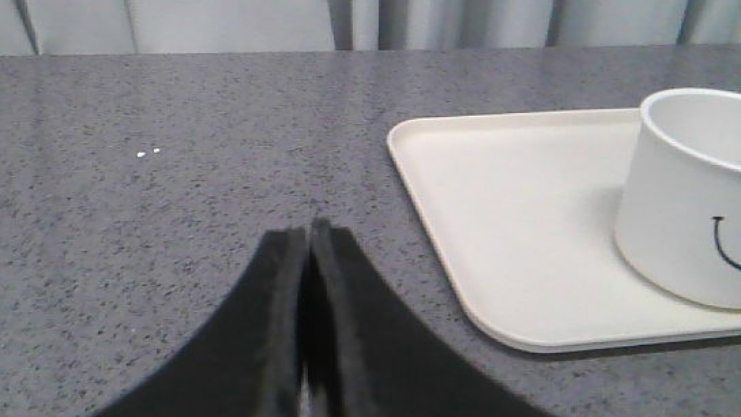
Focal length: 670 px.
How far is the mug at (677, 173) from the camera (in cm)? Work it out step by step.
Physical size: about 10.9 cm
Edges: (677, 89), (677, 293)
Apparent size = 293 - 89 = 204 px
Depth = focal length * physical size / apparent size = 670 * 10.9 / 204 = 35.8 cm
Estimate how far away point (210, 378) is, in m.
0.067
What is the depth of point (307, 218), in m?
0.406
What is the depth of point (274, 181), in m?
0.439
